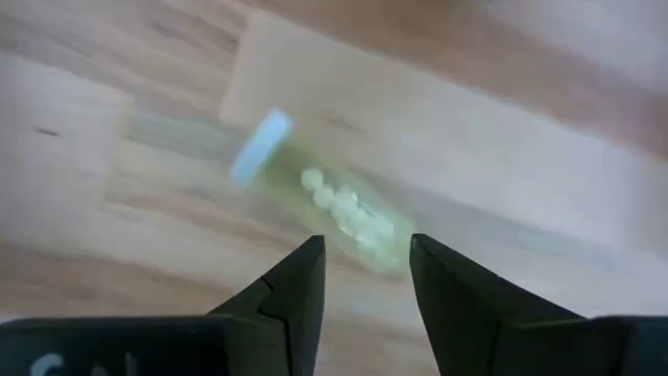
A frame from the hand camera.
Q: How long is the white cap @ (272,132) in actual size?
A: 1.3 inches
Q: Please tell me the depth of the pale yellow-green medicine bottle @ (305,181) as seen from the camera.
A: 5.1 inches
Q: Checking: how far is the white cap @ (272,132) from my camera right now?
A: 5.0 inches
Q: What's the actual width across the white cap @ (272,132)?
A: 0.4 inches
